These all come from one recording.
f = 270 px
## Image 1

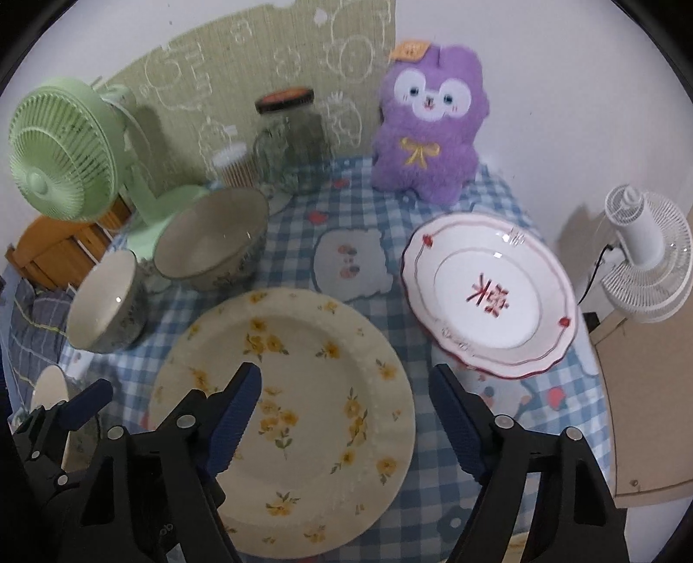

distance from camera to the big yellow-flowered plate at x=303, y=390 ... 192 millimeters
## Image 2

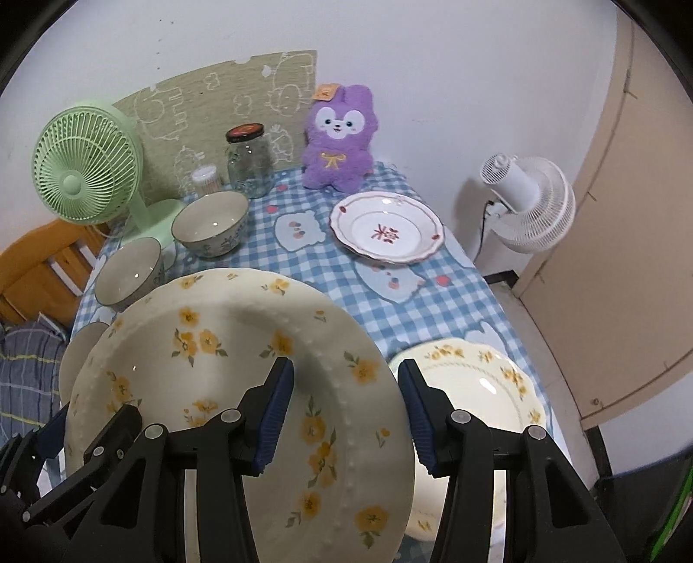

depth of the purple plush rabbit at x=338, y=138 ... 420 millimeters
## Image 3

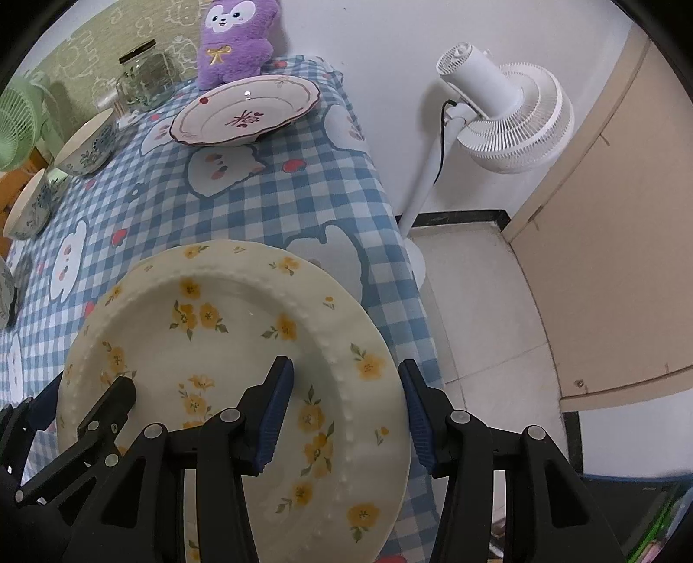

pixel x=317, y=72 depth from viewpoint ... 317 millimeters
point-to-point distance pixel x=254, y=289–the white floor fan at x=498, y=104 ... 518 millimeters
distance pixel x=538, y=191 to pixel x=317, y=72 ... 963 millimeters
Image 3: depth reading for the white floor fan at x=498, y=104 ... 329 millimeters
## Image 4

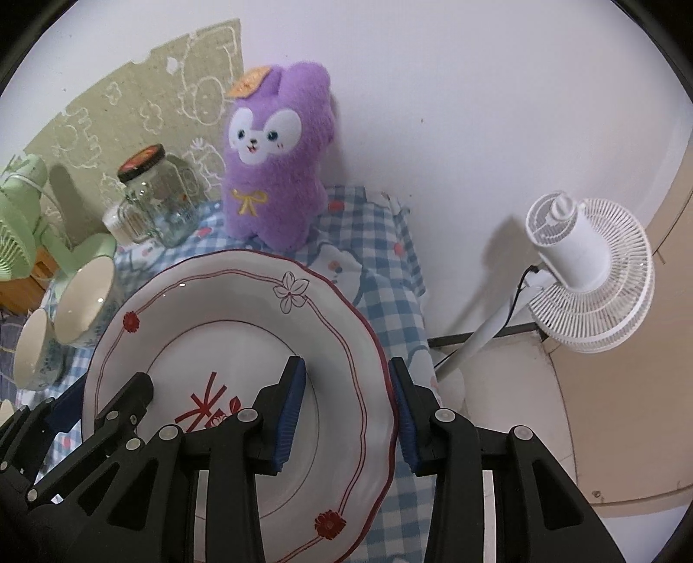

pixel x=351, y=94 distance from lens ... 266 millimeters
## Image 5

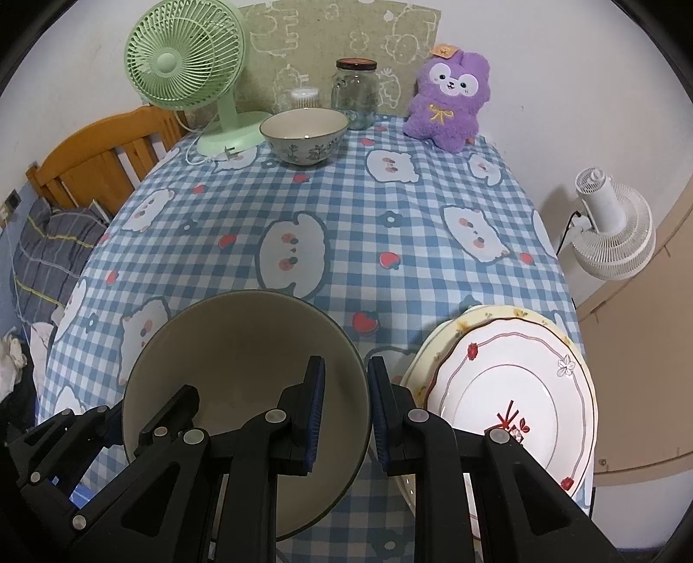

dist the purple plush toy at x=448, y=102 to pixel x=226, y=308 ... 467 millimeters
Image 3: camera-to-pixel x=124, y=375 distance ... 118 millimeters
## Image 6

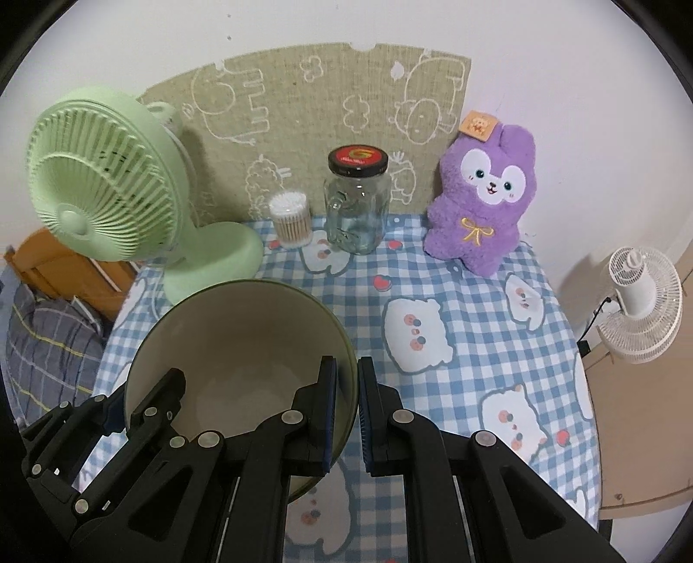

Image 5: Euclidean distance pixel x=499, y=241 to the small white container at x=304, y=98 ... 412 millimeters
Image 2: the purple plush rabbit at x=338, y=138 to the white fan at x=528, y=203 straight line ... 494 millimeters
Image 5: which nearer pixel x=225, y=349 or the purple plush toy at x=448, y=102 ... pixel x=225, y=349
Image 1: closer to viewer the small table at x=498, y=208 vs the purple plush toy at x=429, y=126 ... the purple plush toy
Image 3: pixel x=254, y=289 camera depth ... 127 millimeters
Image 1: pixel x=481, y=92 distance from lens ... 213 millimeters
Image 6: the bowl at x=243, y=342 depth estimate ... 163 millimeters
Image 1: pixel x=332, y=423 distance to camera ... 175 millimeters
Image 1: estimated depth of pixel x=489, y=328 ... 209 millimeters
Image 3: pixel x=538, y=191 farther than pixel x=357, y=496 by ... 725 millimeters
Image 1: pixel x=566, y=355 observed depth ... 185 millimeters
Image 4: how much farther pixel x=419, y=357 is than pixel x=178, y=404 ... 110 millimeters
